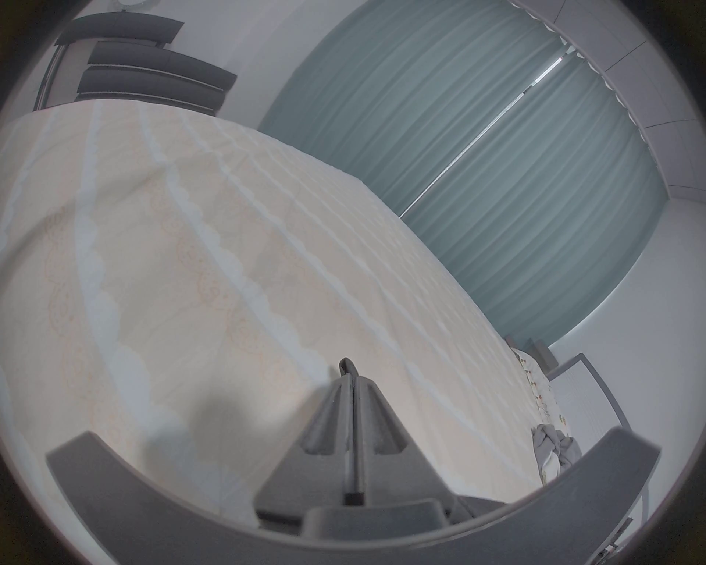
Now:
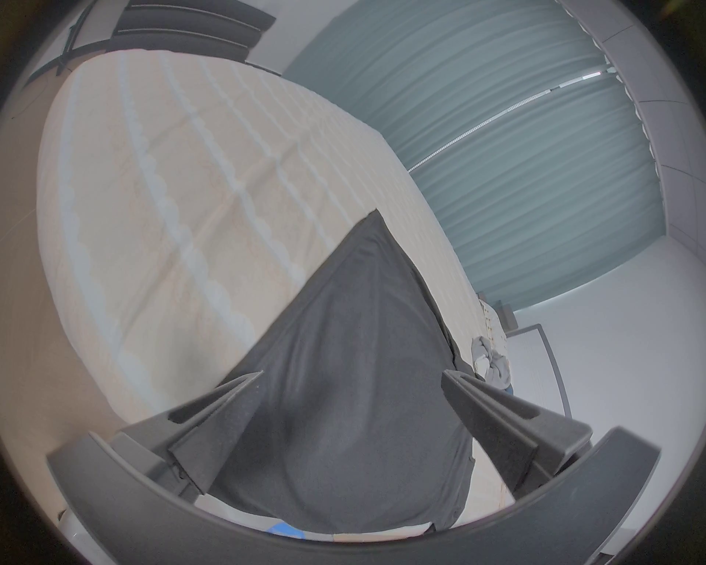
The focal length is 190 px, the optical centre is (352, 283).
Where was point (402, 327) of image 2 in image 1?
out of view
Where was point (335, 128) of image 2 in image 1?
[272, 165]
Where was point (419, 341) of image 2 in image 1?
out of view
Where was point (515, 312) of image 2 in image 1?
[550, 347]
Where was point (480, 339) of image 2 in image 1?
[542, 429]
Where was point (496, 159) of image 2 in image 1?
[494, 182]
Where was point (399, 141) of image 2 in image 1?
[383, 186]
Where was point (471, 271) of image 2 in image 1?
[493, 315]
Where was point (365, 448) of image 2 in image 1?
out of view
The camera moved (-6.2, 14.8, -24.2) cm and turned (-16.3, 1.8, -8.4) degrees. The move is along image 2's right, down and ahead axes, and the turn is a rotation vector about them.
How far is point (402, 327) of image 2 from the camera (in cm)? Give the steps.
Match in image 1: out of view, so can't triangulate
Depth by eye ≈ 28.9 cm
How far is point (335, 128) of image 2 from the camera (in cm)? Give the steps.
Match in image 1: (272, 165)
Lens distortion: too large to triangulate
Depth by eye ≈ 45.2 cm
